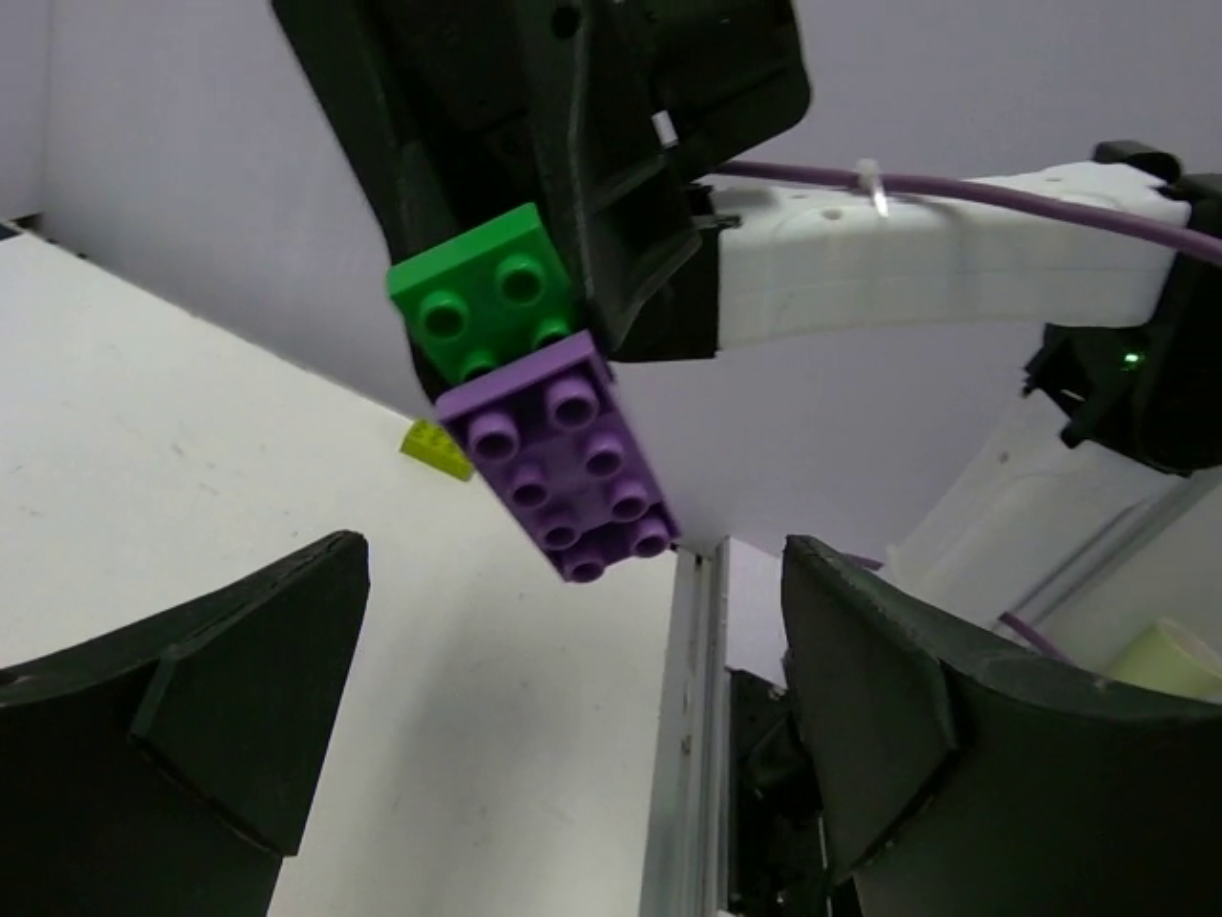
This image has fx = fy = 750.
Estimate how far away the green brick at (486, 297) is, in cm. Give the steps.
Actual span ≈ 3.1 cm
Opposite edges: (411, 333), (560, 263)
Span in pixels = sqrt((560 - 411)^2 + (333 - 263)^2) = 165 px
Depth = focal length * actual span / span in pixels = 750 * 3.1 / 165 = 14.1 cm
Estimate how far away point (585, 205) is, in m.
0.157
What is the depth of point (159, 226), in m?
0.707
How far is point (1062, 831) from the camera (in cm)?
5.9
